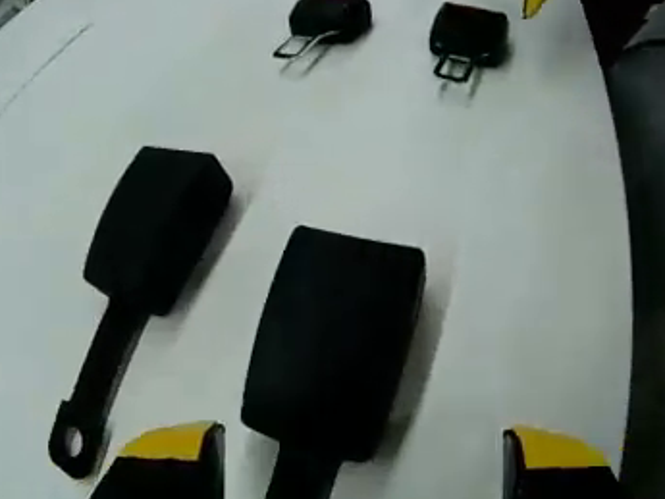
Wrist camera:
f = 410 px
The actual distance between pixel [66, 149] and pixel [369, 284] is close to 0.26 metres.
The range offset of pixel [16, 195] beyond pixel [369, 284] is 0.11 metres.
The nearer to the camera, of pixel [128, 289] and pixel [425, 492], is pixel [425, 492].
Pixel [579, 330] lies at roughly 0.14 metres from the camera.
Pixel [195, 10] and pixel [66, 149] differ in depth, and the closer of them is pixel [66, 149].
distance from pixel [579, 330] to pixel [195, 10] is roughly 0.41 metres
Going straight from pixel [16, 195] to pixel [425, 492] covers 0.32 metres.
